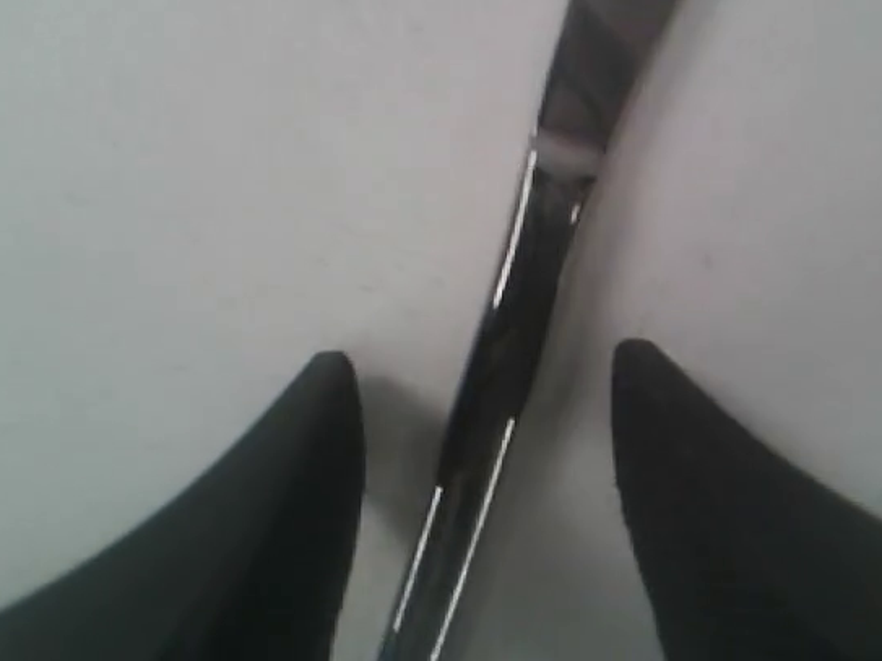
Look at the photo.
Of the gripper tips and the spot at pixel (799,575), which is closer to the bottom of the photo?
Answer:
The spot at pixel (799,575) is nearer the bottom of the photo than the gripper tips.
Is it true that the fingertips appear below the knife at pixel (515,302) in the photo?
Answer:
Yes.
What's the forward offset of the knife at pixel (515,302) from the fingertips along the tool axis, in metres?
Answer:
Approx. 0.013m.
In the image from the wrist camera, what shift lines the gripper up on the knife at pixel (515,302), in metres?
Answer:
Slide 0.007m right and 0.018m up.
